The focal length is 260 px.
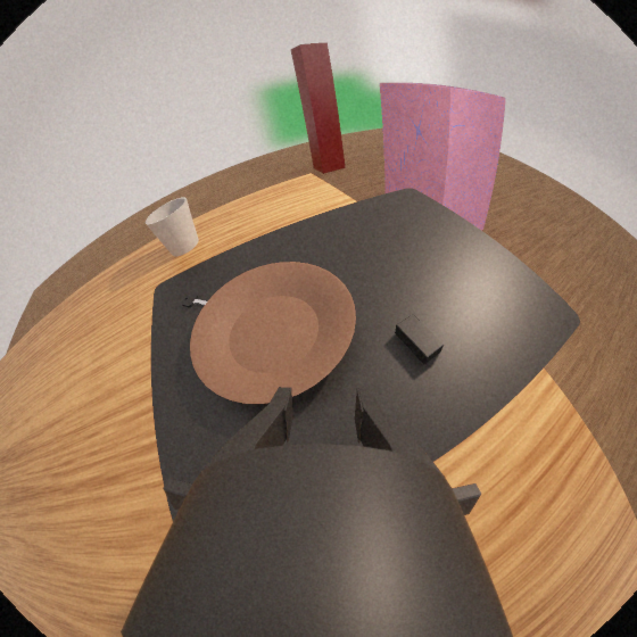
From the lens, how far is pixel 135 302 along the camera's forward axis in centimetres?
33.5

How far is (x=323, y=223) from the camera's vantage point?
0.369m

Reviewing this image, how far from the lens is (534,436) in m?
0.148

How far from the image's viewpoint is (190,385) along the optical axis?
0.760 ft

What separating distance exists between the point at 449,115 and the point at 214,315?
56.83 inches

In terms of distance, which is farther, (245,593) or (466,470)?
(466,470)

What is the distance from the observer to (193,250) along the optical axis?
38.8 cm

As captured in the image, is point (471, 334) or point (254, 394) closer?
point (254, 394)

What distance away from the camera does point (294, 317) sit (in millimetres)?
259

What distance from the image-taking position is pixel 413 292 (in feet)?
0.856

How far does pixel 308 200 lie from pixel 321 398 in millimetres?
351

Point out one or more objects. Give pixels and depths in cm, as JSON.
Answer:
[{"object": "key", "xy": [192, 300], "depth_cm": 30.3}, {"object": "block", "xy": [419, 339], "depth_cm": 21.0}, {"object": "plate", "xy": [272, 331], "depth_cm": 25.3}, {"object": "cup", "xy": [174, 226], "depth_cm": 34.2}]

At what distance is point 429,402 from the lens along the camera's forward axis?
189mm

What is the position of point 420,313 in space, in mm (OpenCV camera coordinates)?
(100, -5, 244)

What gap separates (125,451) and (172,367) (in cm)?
10.8

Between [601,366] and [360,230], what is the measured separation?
1748 millimetres

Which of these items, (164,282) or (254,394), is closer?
(254,394)

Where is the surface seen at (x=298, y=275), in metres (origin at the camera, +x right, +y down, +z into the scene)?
(-0.022, -0.046, 0.280)
